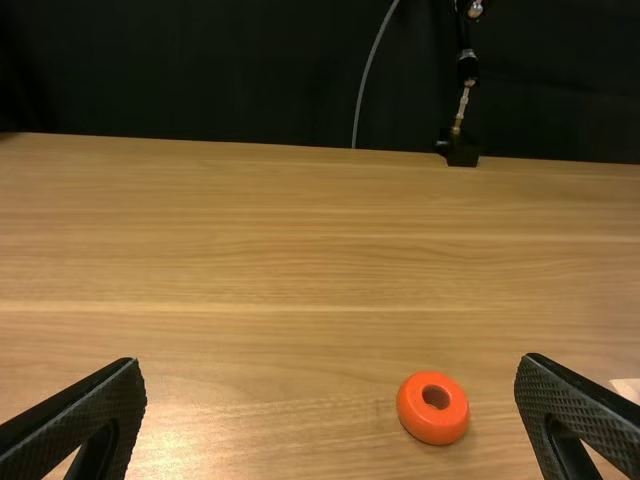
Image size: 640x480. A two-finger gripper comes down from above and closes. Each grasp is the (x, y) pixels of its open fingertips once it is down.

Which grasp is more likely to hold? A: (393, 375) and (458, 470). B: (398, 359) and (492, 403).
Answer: A

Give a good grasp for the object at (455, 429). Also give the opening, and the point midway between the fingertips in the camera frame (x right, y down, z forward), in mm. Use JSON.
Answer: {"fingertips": [[381, 388], [481, 443]], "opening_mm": 65, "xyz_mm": [65, 109, 239]}

